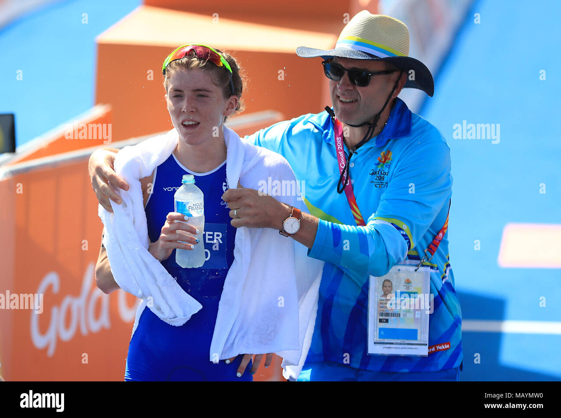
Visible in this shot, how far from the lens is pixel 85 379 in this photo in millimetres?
7005

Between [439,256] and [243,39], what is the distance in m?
2.37

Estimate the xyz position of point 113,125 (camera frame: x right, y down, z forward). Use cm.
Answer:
(-105, -52, 705)

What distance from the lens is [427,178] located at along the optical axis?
4.84 meters

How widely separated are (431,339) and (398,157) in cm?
86

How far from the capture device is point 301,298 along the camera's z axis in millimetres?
5152

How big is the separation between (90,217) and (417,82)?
107 inches

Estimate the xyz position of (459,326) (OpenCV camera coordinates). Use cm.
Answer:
(84, 55, 528)

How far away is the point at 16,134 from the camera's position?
7.15 meters

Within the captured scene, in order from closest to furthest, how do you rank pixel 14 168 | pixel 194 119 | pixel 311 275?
pixel 194 119
pixel 311 275
pixel 14 168

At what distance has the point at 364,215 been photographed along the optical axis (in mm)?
4988

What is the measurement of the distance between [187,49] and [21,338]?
127 inches

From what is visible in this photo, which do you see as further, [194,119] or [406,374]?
[406,374]

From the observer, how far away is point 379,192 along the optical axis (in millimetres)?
4968

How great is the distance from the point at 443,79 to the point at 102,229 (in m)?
4.74

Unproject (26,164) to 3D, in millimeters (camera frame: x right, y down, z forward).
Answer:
(-1561, -276, 6912)

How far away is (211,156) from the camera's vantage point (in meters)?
4.38

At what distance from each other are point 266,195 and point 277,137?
1194 millimetres

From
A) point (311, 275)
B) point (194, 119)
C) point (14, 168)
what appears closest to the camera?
point (194, 119)

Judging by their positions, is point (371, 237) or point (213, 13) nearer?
point (371, 237)

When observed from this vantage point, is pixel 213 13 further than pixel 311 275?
Yes

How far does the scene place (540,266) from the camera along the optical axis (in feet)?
28.8

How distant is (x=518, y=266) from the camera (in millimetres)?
9021
